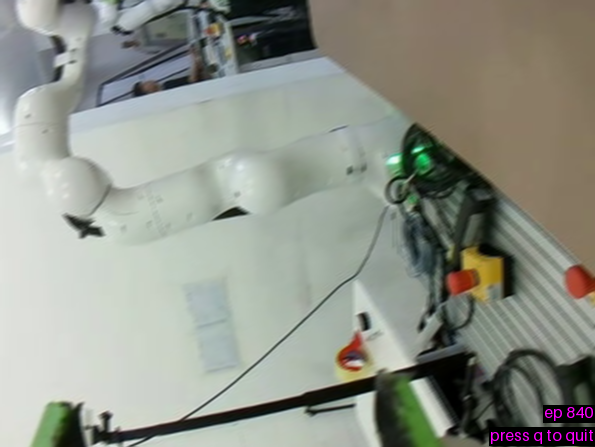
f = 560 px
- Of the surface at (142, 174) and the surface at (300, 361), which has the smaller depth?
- The surface at (142, 174).
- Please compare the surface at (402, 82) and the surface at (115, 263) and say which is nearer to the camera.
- The surface at (402, 82).
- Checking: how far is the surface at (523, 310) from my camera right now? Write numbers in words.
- Eighty-seven centimetres.
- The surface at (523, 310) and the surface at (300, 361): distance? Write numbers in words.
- Two hundred four centimetres.
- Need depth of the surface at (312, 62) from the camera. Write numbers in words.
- Two hundred twenty-six centimetres.
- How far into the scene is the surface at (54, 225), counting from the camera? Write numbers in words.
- Two hundred eleven centimetres.
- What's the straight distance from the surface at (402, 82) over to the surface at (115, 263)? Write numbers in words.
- One hundred seventy-nine centimetres.
